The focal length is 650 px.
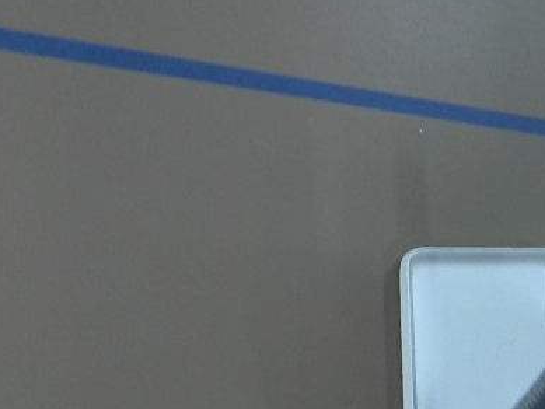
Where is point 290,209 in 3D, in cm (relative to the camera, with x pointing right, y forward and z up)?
(0.9, 33.1, -0.3)

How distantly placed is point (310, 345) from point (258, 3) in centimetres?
17.6

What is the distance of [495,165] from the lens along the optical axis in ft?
1.212

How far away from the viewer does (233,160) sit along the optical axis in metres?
0.326

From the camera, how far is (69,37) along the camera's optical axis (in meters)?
0.312

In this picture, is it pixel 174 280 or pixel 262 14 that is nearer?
pixel 174 280

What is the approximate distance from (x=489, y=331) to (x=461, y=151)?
102 millimetres

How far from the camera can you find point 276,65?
339 millimetres

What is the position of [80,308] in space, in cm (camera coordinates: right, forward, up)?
(-8.5, 29.7, -4.7)

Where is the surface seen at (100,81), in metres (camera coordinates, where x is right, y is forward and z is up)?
(-0.079, 0.313, 0.057)

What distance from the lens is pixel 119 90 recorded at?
1.034 feet

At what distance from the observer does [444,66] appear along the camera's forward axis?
368 mm

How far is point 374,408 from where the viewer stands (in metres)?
0.329

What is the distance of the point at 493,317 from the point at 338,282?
0.312 feet

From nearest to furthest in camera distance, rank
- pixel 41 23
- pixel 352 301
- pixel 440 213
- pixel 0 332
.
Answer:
pixel 0 332, pixel 41 23, pixel 352 301, pixel 440 213

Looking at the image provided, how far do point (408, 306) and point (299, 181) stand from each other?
0.087m

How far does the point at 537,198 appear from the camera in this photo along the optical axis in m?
0.375

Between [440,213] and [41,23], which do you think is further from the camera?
[440,213]

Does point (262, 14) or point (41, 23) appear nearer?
point (41, 23)

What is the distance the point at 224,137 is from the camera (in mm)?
326

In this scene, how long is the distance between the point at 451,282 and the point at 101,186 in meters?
0.188

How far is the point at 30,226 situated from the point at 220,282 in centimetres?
8.8

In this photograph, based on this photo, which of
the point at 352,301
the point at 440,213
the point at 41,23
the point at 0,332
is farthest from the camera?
the point at 440,213
